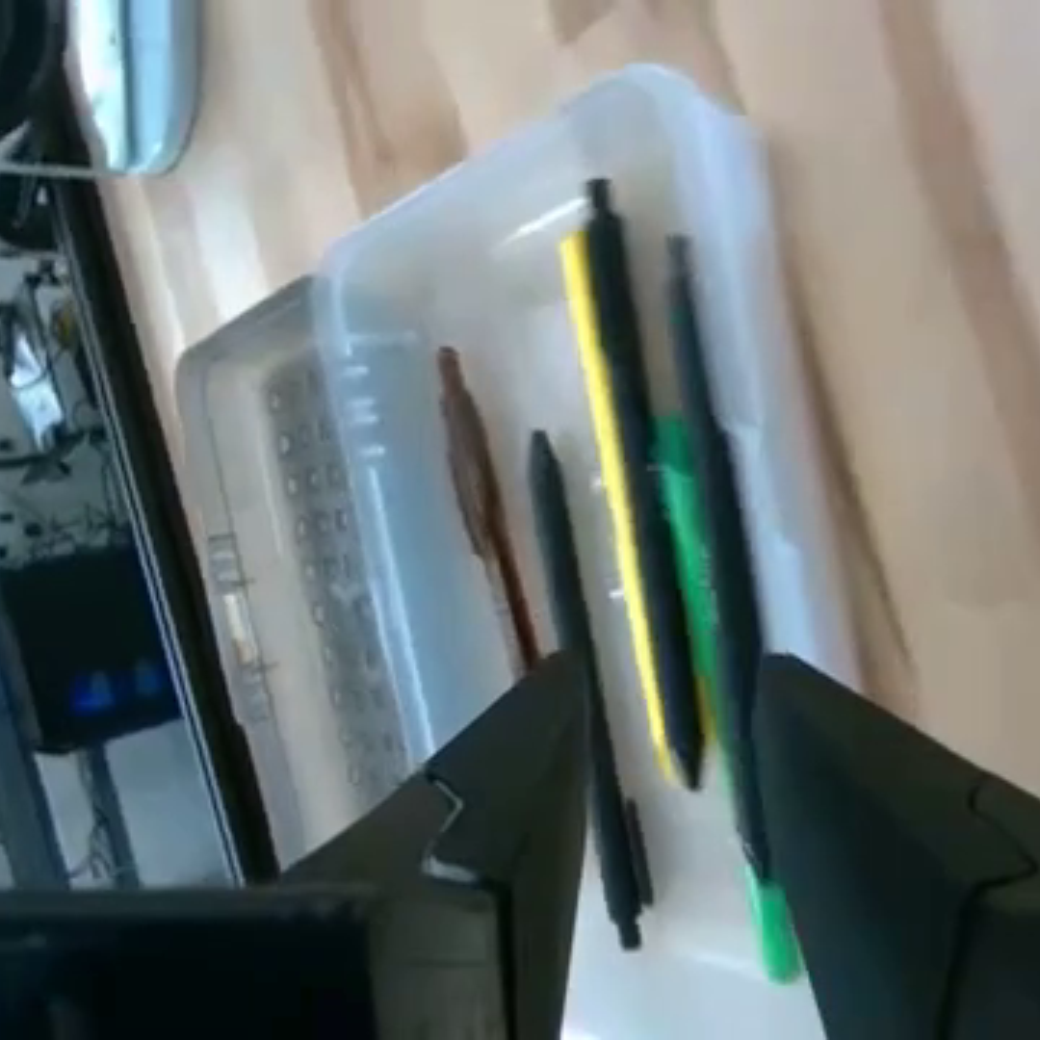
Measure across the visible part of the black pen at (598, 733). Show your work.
True span ≈ 15.1 cm
Edge pixels: (542, 430), (637, 944)
Span in pixels = √((637 − 542)² + (944 − 430)²) = 523 px
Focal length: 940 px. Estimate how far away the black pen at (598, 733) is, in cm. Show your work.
Distance = focal length × true span ÷ span in pixels = 940 × 15.1 ÷ 523 = 27.1 cm
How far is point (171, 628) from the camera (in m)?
0.43
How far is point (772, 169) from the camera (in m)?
0.20
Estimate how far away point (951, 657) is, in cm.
19.7
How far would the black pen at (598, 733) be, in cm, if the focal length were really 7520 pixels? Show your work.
Distance = focal length × true span ÷ span in pixels = 7520 × 15.1 ÷ 523 = 217.1 cm
